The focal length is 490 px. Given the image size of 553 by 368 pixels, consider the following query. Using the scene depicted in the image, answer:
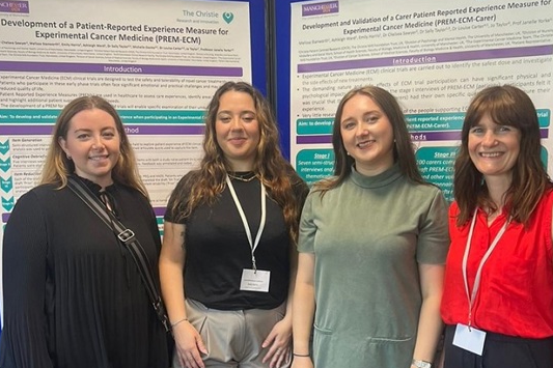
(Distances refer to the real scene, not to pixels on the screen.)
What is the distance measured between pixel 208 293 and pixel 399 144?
33.2 inches

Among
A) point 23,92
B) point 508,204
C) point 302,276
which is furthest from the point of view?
point 23,92

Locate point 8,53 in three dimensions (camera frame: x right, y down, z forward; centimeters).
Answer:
(-107, -52, 199)

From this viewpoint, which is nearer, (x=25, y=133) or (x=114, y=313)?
(x=114, y=313)

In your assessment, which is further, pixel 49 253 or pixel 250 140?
pixel 250 140

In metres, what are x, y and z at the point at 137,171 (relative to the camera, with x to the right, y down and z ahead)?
(-0.56, -0.05, 1.98)

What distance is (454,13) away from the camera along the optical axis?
1.85 metres

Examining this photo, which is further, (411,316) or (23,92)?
(23,92)

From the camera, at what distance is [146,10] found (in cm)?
210

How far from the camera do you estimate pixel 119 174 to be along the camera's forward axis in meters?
1.81

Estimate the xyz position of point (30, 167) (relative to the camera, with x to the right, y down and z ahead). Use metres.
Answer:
(-1.02, -0.07, 2.06)

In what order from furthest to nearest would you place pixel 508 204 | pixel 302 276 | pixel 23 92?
pixel 23 92
pixel 302 276
pixel 508 204

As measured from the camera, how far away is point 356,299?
61.1 inches

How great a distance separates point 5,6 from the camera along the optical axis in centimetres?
197

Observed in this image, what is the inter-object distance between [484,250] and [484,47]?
0.83 meters

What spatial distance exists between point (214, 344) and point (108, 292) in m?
0.42

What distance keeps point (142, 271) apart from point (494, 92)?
124 centimetres

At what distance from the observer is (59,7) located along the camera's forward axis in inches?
79.6

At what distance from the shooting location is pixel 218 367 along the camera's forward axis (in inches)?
69.6

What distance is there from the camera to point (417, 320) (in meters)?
1.56

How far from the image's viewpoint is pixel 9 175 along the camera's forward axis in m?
2.03

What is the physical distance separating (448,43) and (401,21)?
0.68 ft

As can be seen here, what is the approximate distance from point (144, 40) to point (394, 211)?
1.29m
